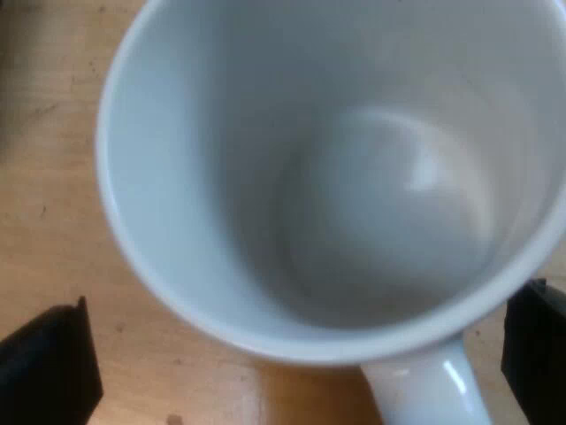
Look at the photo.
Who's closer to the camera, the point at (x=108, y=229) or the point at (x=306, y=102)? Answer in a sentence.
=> That would be the point at (x=306, y=102).
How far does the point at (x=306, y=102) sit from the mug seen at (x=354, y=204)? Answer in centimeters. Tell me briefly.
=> Just about 3.9 centimeters.
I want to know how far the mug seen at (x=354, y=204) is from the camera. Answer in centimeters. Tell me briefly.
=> Roughly 17.8 centimeters.
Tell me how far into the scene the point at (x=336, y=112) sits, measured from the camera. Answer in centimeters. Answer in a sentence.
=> I'd say 17.3 centimeters.
